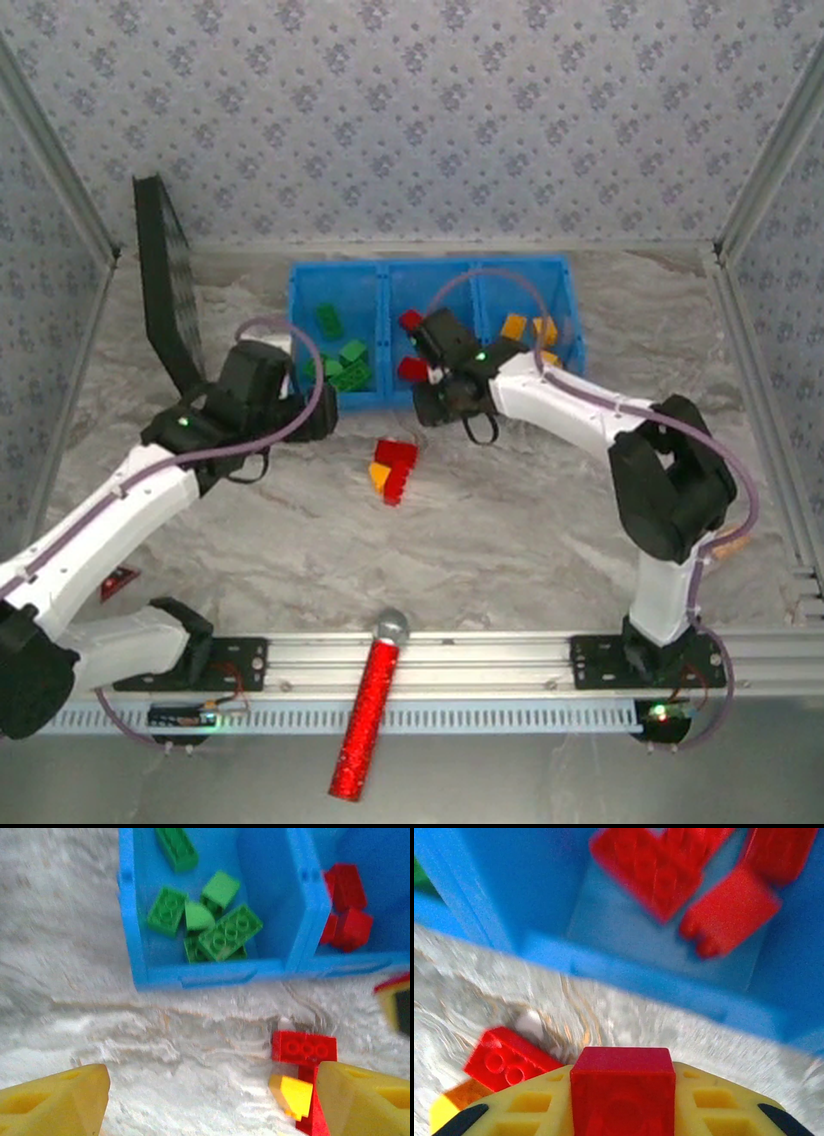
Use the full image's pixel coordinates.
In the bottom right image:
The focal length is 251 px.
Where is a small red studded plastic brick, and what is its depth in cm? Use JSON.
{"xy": [621, 1081], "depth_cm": 7.3}
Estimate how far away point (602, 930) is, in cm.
17.0
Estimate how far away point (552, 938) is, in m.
0.120
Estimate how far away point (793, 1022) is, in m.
0.108
